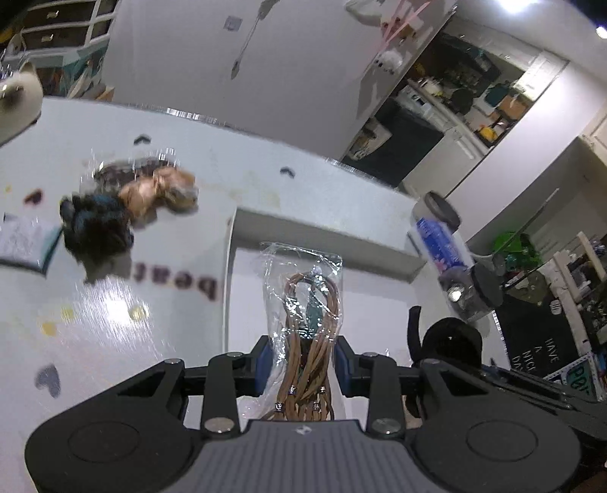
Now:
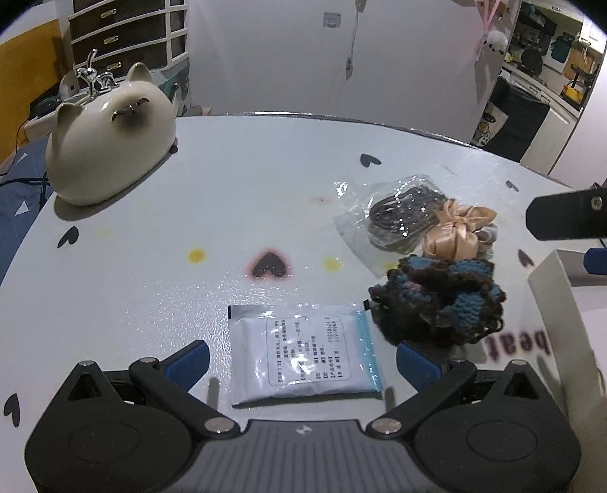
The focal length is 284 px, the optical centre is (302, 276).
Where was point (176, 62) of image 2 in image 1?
[94, 42]
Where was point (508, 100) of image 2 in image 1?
[397, 121]
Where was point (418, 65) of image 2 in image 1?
[302, 74]
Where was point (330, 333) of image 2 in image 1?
[35, 235]
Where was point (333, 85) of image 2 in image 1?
[218, 82]
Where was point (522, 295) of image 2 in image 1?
[206, 249]
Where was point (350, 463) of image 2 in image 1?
on the gripper
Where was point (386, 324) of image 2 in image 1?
[69, 238]
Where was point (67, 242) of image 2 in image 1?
out of view
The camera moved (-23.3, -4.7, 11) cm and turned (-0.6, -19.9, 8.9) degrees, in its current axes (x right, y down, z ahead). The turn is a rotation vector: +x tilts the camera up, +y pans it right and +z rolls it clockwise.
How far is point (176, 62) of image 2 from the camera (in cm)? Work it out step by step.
Same point in image 1: (94, 42)
Lens distortion: too large to triangulate
Depth ~ 61.3 cm
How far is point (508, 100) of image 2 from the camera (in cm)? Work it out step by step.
Same point in image 1: (397, 121)
Lens distortion: too large to triangulate
Depth ~ 80.2 cm
